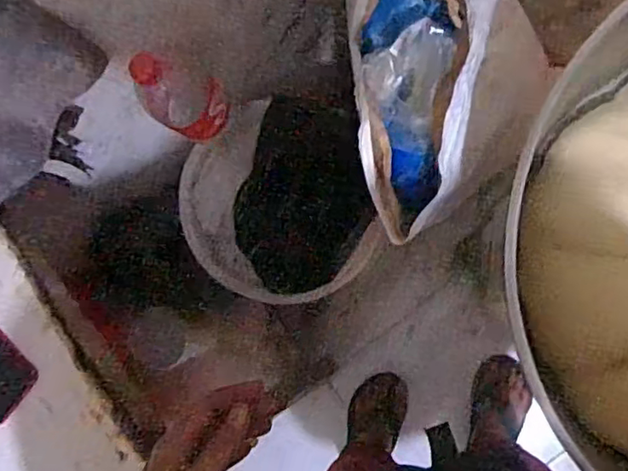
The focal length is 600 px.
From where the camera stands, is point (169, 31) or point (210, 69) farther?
point (210, 69)

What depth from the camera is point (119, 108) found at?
0.826 meters

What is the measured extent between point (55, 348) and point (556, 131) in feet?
1.903

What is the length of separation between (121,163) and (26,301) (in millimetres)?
293

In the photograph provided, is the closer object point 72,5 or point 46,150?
point 72,5

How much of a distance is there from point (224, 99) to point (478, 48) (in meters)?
0.355

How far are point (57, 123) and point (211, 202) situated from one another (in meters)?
0.282

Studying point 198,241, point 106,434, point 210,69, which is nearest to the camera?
point 106,434

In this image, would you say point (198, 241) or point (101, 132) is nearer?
point (101, 132)

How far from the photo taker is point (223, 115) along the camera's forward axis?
2.626 ft

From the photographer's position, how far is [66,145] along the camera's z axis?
2.498ft

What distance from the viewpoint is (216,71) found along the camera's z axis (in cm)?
77.2

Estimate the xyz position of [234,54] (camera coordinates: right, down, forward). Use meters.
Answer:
(-0.099, -0.231, 0.786)

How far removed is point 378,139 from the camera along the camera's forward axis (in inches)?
24.60

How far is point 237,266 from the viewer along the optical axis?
3.196 feet

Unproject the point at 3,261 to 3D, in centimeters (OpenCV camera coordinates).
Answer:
(-32.8, 2.9, 66.9)

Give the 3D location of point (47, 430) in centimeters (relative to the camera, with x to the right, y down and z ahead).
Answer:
(-27.1, 20.0, 63.2)

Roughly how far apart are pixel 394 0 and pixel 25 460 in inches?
25.09

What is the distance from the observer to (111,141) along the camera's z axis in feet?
2.740

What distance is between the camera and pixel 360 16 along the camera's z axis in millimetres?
598

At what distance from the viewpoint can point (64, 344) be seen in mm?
613

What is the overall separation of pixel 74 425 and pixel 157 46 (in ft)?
1.342

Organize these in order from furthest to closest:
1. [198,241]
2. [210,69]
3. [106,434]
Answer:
[198,241] → [210,69] → [106,434]
